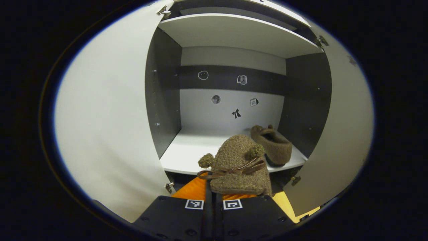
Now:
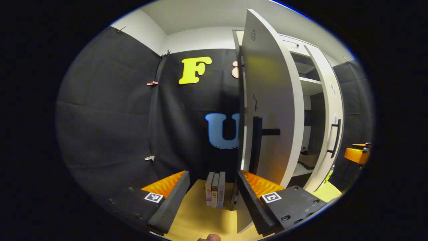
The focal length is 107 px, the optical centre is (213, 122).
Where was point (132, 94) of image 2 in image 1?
out of view
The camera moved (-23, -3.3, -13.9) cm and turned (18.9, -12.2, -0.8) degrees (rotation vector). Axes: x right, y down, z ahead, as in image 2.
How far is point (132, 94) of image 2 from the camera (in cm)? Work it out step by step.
Same point in image 1: out of view, so can't triangulate
Depth: about 58.1 cm
